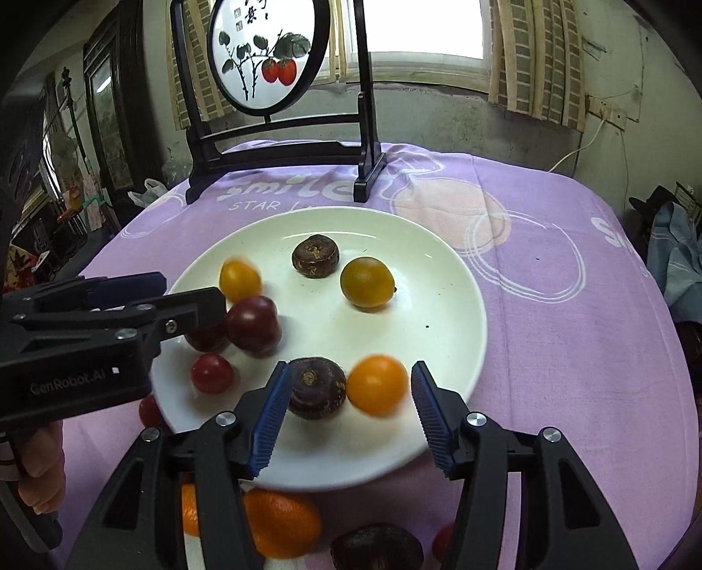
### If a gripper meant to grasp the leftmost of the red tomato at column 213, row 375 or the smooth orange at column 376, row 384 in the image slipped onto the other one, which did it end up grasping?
the smooth orange

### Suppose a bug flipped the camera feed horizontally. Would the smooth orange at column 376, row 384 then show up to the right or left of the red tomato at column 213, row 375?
left

